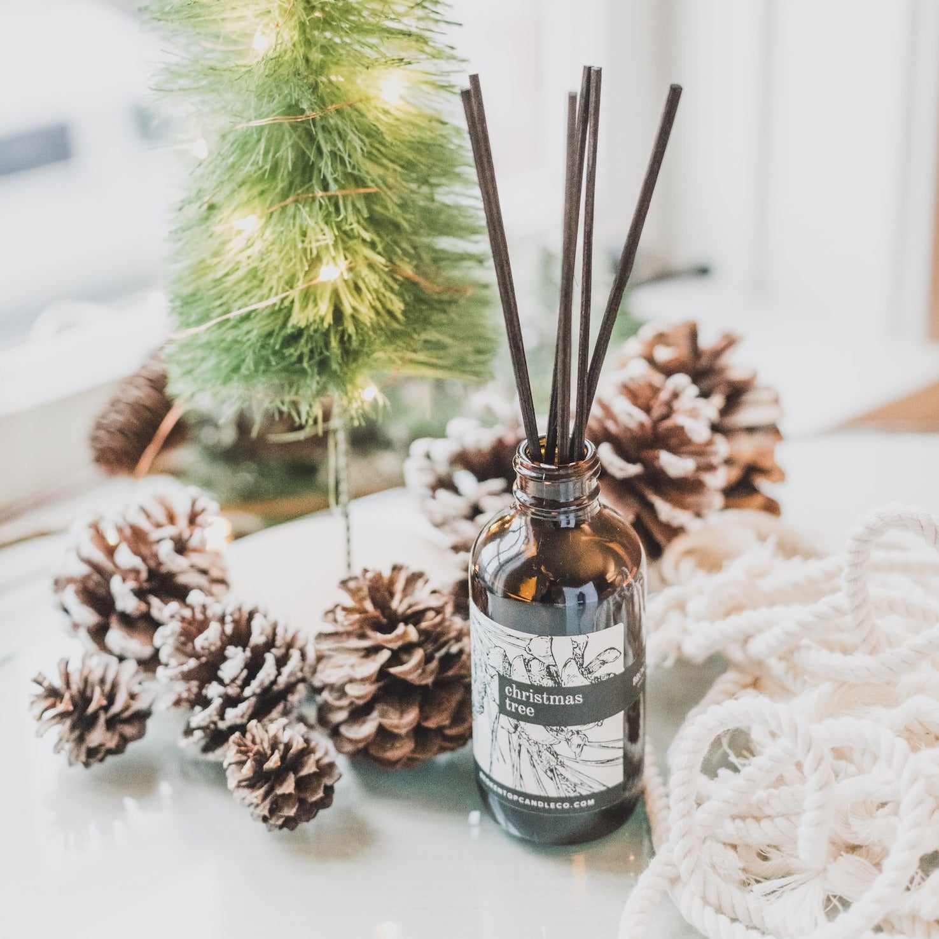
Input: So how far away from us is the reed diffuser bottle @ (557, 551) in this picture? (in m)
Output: Looks like 0.486 m.
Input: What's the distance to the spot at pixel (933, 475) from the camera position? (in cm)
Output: 69.5 cm.
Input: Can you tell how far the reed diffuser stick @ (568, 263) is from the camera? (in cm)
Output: The depth is 45.4 cm.
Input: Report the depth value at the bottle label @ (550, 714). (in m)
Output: I'd say 0.487 m.
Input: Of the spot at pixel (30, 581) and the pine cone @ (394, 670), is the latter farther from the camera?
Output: No.
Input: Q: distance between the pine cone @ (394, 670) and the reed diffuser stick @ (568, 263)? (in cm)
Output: Around 14.3 cm.
